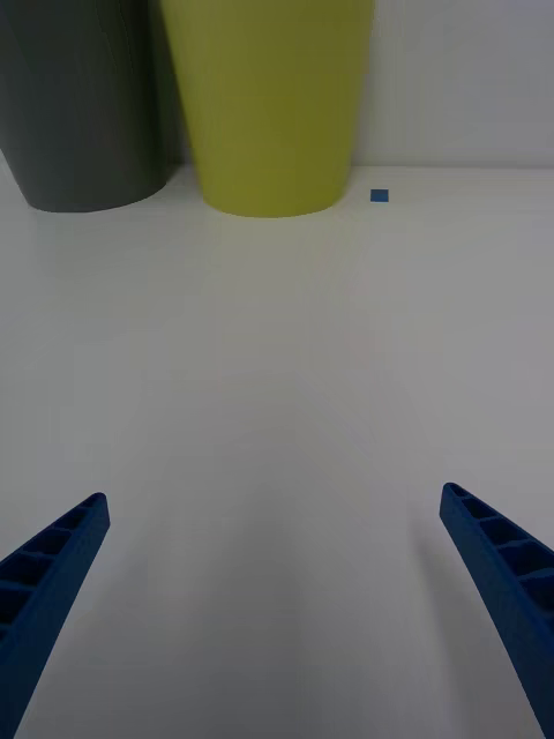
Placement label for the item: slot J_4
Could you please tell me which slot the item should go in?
Slot J_4
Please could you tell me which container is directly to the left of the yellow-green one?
The dark gray container
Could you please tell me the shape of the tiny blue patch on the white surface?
Rectangular, almost square
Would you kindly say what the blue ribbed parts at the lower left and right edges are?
Gripper fingers
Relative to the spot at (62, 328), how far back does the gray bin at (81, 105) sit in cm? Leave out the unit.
10.2
